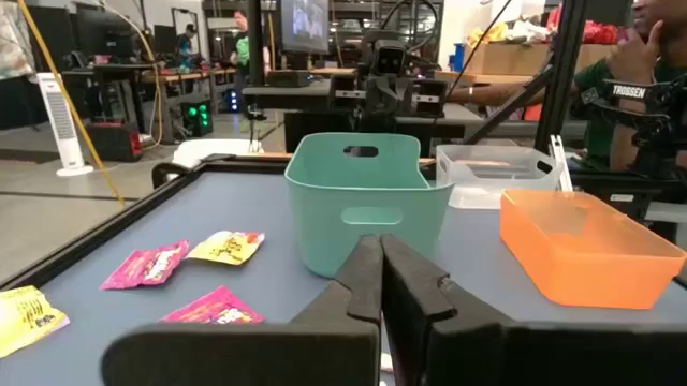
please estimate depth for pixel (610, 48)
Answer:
I'd say 2.220 metres.
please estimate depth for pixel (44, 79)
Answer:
I'd say 3.348 metres.
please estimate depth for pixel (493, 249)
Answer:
I'd say 0.474 metres.
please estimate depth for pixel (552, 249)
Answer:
I'd say 0.352 metres.
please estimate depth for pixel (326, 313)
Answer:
I'd say 0.060 metres.
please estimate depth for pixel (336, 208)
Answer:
I'd say 0.355 metres.
